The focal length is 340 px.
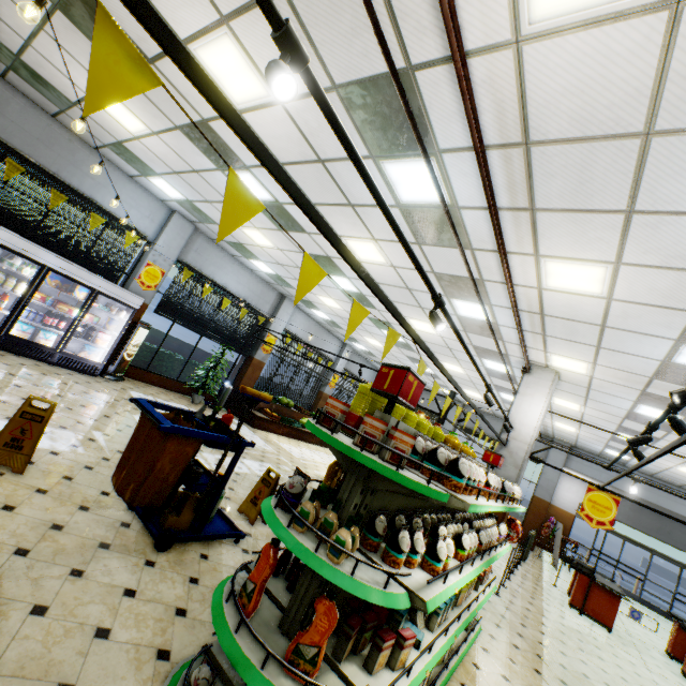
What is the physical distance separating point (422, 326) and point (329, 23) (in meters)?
7.35

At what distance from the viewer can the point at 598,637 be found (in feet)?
24.9

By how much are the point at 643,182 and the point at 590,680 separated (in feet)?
23.2

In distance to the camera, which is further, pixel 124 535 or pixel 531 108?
pixel 124 535

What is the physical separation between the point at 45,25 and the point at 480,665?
33.6 ft

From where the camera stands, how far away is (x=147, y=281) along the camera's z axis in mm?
9836

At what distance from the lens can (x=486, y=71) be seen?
277 centimetres

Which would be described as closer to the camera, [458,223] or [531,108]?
[531,108]

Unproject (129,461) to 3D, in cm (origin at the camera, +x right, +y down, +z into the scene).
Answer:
(-215, 119, 345)

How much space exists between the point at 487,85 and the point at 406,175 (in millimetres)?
1482

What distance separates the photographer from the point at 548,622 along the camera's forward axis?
697cm

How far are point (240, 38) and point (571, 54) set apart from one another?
3094 millimetres

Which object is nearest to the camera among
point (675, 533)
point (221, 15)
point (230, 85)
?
point (221, 15)

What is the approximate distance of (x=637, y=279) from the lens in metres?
4.15

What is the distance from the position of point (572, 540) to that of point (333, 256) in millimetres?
16777

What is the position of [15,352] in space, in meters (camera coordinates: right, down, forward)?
(-7.07, 0.20, 7.40)

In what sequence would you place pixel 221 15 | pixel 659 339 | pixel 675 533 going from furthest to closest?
pixel 675 533 → pixel 659 339 → pixel 221 15

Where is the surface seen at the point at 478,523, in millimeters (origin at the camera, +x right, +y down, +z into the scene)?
(1655, 2205, 4188)

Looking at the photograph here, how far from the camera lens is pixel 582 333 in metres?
5.95

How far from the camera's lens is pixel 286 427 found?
13.4 meters

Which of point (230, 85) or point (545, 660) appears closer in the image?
point (230, 85)

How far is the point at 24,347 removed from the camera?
24.6 feet

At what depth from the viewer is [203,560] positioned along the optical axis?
3654 mm
